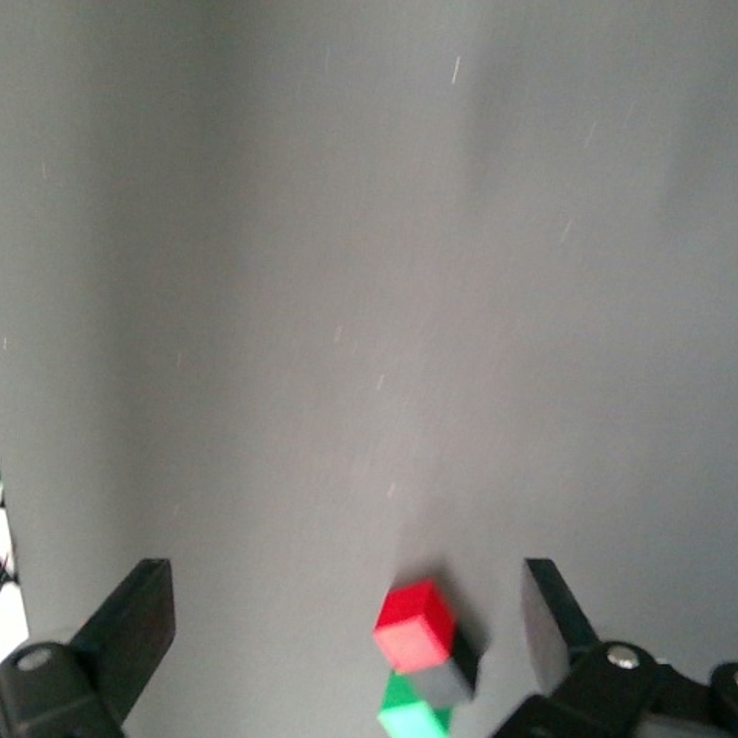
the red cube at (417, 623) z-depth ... 0.351 metres
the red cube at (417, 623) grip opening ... 0.049 metres
